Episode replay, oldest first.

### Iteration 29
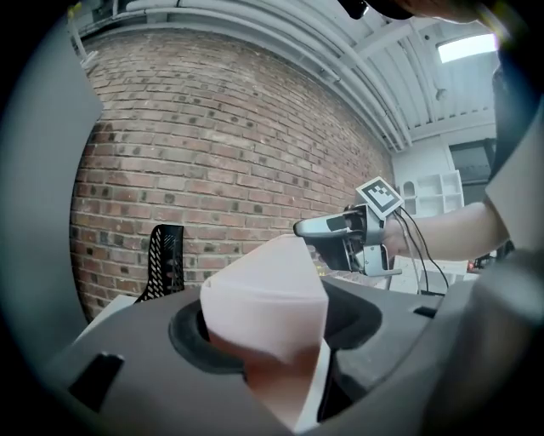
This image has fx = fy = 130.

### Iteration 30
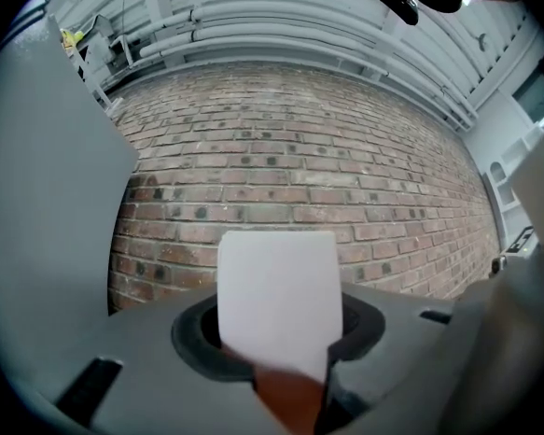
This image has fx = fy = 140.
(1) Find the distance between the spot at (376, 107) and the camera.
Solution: 61.0 centimetres
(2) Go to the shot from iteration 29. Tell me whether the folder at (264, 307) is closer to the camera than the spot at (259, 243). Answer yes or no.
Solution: Yes
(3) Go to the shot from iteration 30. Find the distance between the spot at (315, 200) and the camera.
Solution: 39.8 centimetres
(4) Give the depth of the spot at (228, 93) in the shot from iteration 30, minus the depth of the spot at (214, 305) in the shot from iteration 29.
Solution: 46.8 centimetres
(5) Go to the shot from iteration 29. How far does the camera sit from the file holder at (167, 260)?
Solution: 38.5 centimetres
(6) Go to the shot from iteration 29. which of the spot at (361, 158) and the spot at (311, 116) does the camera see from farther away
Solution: The spot at (361, 158)
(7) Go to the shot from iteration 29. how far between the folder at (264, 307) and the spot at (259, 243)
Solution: 51.5 centimetres
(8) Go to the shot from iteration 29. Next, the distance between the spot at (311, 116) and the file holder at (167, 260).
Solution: 115.8 centimetres
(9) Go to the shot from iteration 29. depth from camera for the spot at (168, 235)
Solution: 39.2 centimetres
